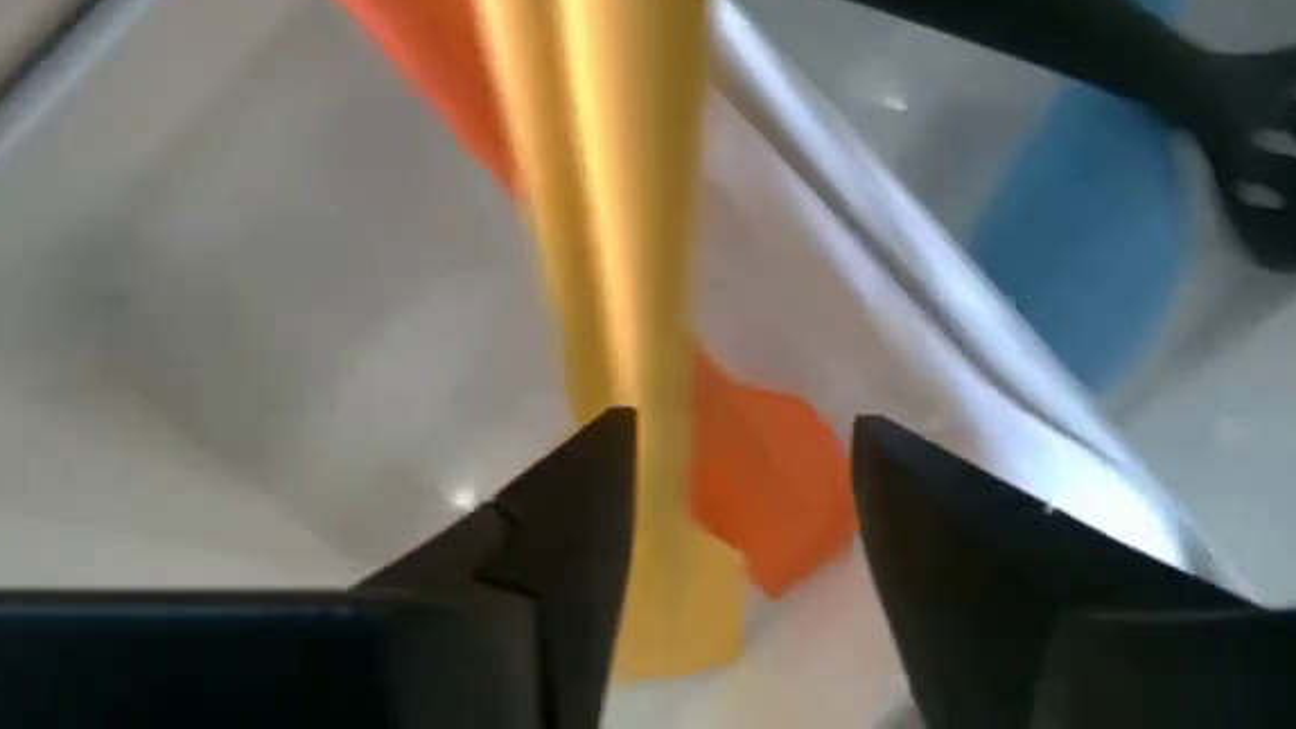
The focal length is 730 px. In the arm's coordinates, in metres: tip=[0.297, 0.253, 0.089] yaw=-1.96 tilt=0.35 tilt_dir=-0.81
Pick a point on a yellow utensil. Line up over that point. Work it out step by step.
Yellow utensil: at (606, 256)
Spot straight below the gripper: (685, 406)
Gap right in the image ≈ -0.020 m
Gap up in the image ≈ 0.031 m
Image right, in the arm's axes = (cos(yaw), sin(yaw)) = (cos(-1.96), sin(-1.96)) = (-0.379, -0.925)
Image up, in the arm's axes = (-sin(yaw), cos(yaw)) = (0.925, -0.379)
Move = gap right × image right + gap up × image up = -0.020 × (-0.379, -0.925) + 0.031 × (0.925, -0.379) = (0.036, 0.007) m
New position = tip + move = (0.297, 0.253) + (0.036, 0.007) = (0.333, 0.260) m
Length of the move = √(0.036² + 0.007²) = 0.037 m
Lined up before moving (within 0.02 m)? 0.037 ≥ 0.02, so no
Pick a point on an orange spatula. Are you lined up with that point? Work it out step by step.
Orange spatula: at (755, 470)
Spot straight below the gripper: (685, 406)
Gap right in the image ≈ 0.017 m
Gap up in the image ≈ -0.016 m
Image right, in the arm's axes = (cos(yaw), sin(yaw)) = (cos(-1.96), sin(-1.96)) = (-0.379, -0.925)
Image up, in the arm's axes = (-sin(yaw), cos(yaw)) = (0.925, -0.379)
Move = gap right × image right + gap up × image up = 0.017 × (-0.379, -0.925) + (-0.016) × (0.925, -0.379) = (-0.021, -0.010) m
New position = tip + move = (0.297, 0.253) + (-0.021, -0.010) = (0.276, 0.243) m
Length of the move = √((-0.021)² + (-0.010)²) = 0.023 m
Lined up (within 0.02 m)? 0.023 ≥ 0.02, so no
